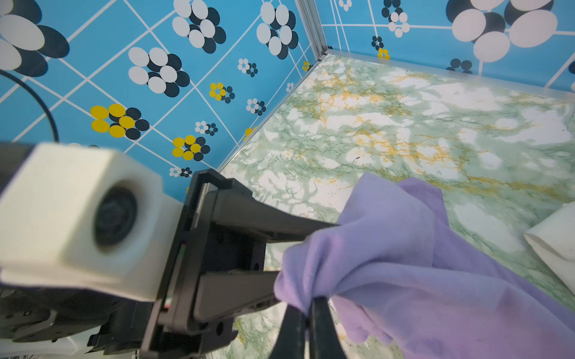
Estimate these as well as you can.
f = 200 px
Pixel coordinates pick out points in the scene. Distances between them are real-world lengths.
measured distance the spot at 91,141 to the spot at 414,134 = 0.70 m
the spot at 401,18 distance to camera = 0.46 m
farther-by the spot at 414,134 vs the spot at 470,163 = 0.07 m
the spot at 91,141 vs the spot at 526,247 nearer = the spot at 526,247
the spot at 411,86 vs the spot at 227,303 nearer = the spot at 227,303
spatial distance the spot at 411,86 to the spot at 227,303 = 0.53 m
